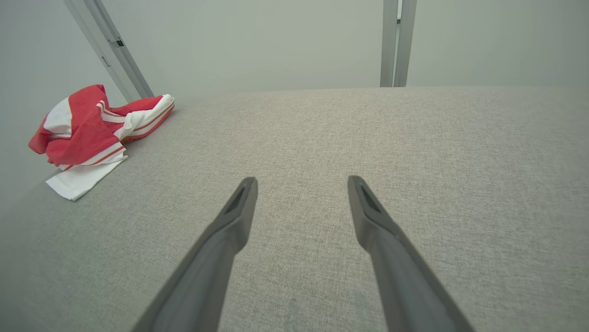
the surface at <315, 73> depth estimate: 73 centimeters.
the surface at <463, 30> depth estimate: 54 centimeters.
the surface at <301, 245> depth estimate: 19 centimeters.
